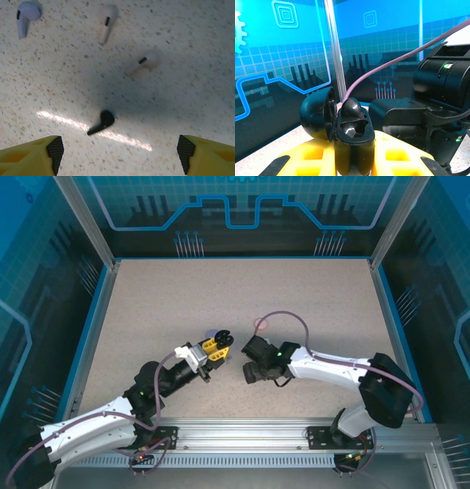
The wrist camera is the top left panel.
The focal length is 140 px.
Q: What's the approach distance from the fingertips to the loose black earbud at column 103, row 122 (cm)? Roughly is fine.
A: Looks like 4 cm.
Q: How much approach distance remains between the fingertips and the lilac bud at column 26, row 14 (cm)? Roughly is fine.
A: About 8 cm, forward only.
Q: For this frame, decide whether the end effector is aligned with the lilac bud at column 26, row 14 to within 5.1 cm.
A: Nope.
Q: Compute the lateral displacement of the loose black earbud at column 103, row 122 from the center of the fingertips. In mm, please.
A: Just about 15 mm left.
